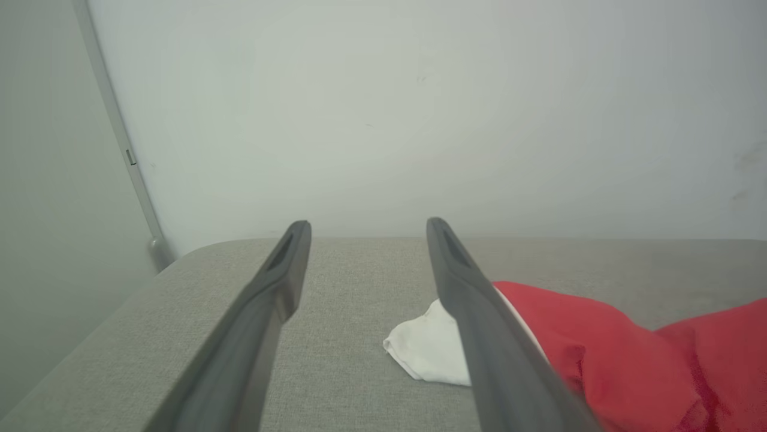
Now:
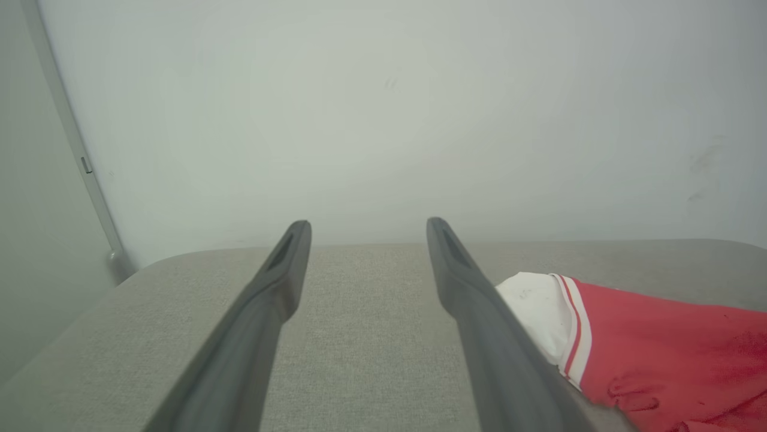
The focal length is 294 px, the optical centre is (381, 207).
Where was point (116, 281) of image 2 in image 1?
[158, 266]
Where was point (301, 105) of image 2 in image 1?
[329, 102]
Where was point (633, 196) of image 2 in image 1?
[659, 194]
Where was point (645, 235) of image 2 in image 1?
[672, 234]
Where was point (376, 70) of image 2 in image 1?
[400, 68]
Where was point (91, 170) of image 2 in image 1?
[135, 162]
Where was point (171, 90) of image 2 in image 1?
[208, 89]
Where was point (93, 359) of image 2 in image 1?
[146, 332]
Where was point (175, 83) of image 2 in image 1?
[211, 82]
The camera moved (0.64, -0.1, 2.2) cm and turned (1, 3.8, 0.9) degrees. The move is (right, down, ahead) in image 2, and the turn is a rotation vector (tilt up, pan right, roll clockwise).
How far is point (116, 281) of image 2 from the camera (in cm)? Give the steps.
In image 1: (158, 266)
Lens distortion: too large to triangulate
Depth: about 67.3 cm
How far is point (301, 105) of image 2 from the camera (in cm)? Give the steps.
In image 1: (329, 102)
Lens distortion: small
Corrected for the turn = (329, 102) rotated by (-1, -3.8, -0.9) degrees = (307, 107)
Parallax in x = 307 - 301 = 6 px, too small to triangulate
Depth: about 57.3 cm
